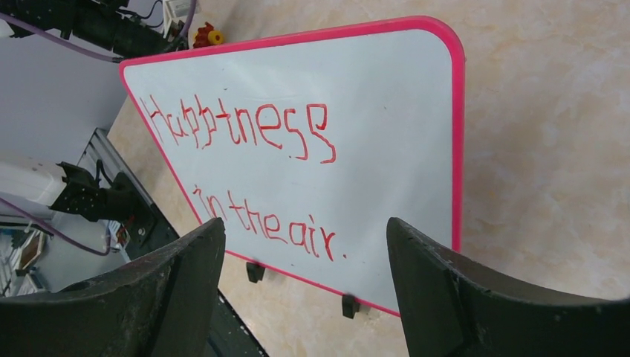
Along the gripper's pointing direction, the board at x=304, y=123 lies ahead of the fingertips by 0.11 meters.
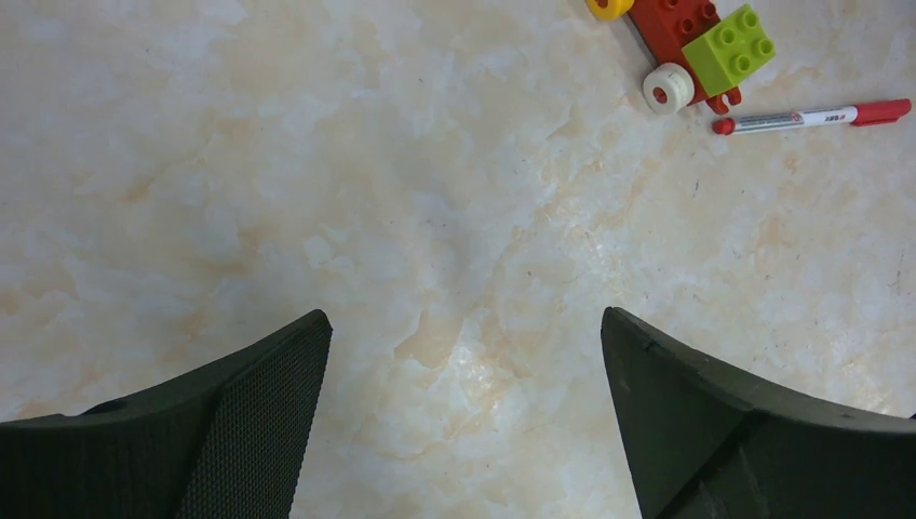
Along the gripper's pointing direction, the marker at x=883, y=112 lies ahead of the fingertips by 0.19 meters.
